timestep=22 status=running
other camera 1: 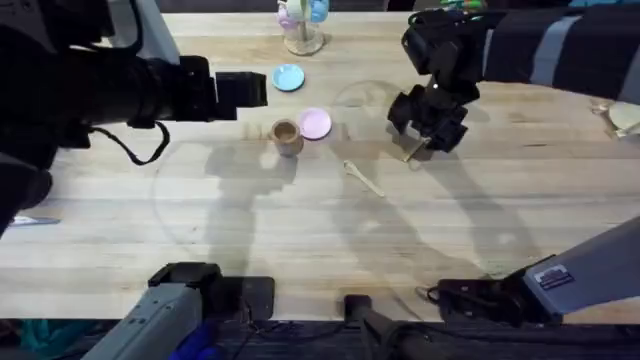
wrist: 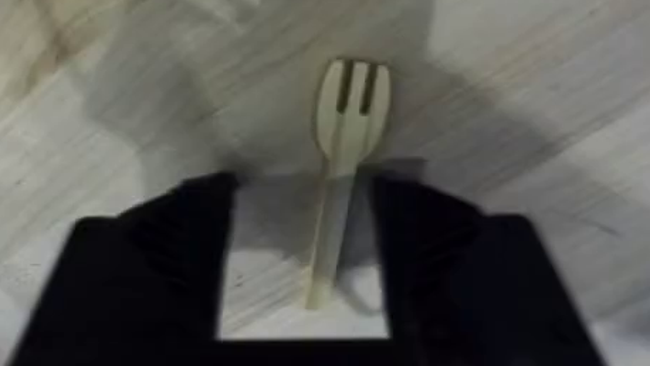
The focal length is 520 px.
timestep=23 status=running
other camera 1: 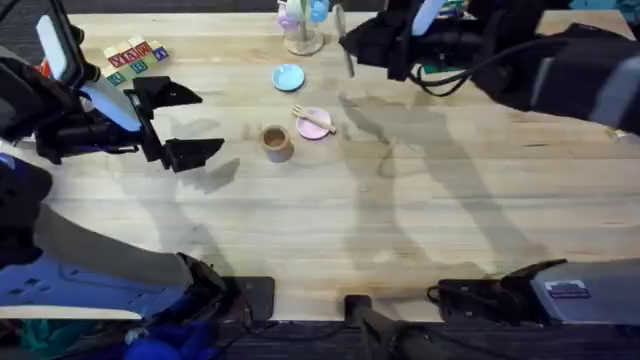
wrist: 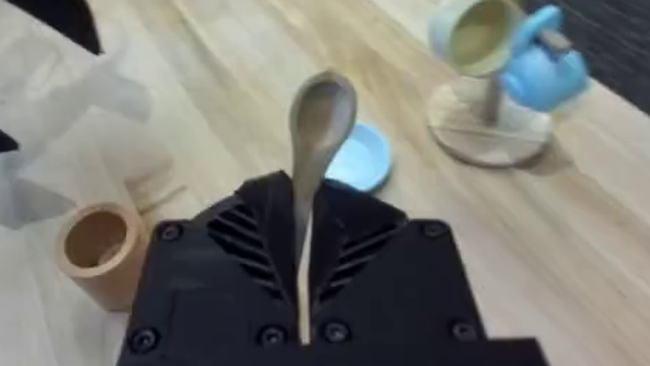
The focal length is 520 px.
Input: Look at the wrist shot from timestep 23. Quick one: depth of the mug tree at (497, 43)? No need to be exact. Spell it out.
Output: thirty-five centimetres
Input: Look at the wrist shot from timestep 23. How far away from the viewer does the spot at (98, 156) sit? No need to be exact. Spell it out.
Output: forty-seven centimetres
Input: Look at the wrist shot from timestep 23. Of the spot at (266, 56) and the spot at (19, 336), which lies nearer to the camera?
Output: the spot at (19, 336)
